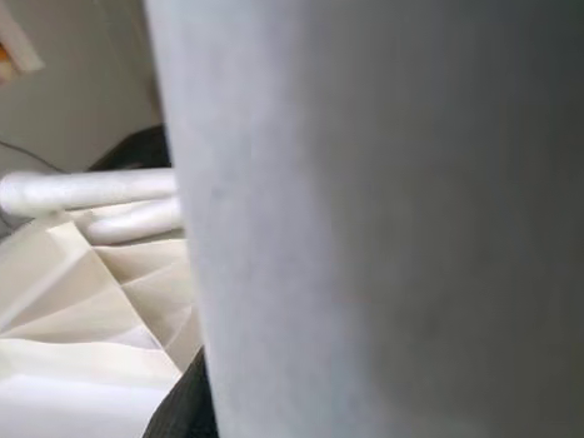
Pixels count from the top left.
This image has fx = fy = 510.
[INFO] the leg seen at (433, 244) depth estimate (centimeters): 4
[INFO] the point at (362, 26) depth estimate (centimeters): 4
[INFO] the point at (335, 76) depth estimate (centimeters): 4
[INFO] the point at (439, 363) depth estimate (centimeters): 5
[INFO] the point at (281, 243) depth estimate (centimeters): 5
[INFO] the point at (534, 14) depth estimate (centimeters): 4
